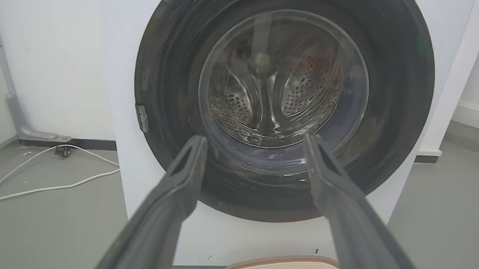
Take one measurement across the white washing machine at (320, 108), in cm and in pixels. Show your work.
Actual size: about 55.8 cm
Edge pixels: (112, 108), (434, 108)
Apparent size = 434 - 112 = 322 px
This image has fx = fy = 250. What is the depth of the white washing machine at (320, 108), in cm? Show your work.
Depth = focal length * actual size / apparent size = 250 * 55.8 / 322 = 43.3 cm
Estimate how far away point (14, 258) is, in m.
0.628
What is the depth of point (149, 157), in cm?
48.8
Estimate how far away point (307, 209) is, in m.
0.500
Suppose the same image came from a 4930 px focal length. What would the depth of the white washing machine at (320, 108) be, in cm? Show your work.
Depth = focal length * actual size / apparent size = 4930 * 55.8 / 322 = 854.3 cm
